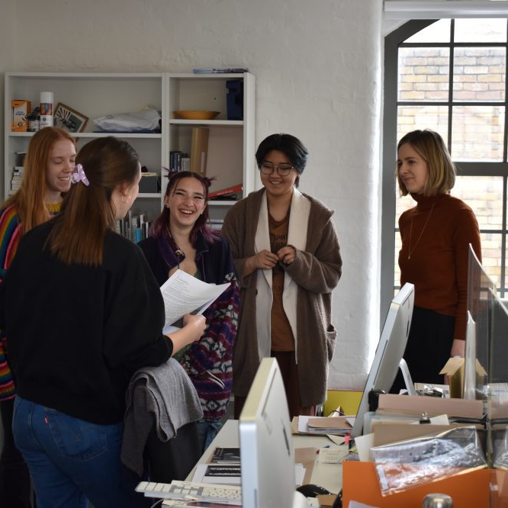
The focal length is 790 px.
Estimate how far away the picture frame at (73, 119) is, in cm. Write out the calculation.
Edges: (54, 111), (86, 126)
Real span ≈ 20.2 cm
Span in pixels = √((86 − 54)² + (126 − 111)²) = 35 px
Depth = focal length × real span ÷ span in pixels = 790 × 20.2 ÷ 35 = 455.9 cm
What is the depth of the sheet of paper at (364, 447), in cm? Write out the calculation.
Edges: (364, 434), (363, 461)
Real span ≈ 5.6 cm
Span in pixels = √((364 − 363)² + (461 − 434)²) = 27 px
Depth = focal length × real span ÷ span in pixels = 790 × 5.6 ÷ 27 = 163.9 cm
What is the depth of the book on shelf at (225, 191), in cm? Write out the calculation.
Edges: (208, 198), (242, 188)
Real span ≈ 19.6 cm
Span in pixels = √((242 − 208)² + (198 − 188)²) = 35 px
Depth = focal length × real span ÷ span in pixels = 790 × 19.6 ÷ 35 = 442.4 cm
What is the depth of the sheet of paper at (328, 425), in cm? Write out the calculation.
Edges: (297, 425), (352, 426)
Real span ≈ 17.0 cm
Span in pixels = √((352 − 297)² + (426 − 425)²) = 55 px
Depth = focal length × real span ÷ span in pixels = 790 × 17.0 ÷ 55 = 244.2 cm
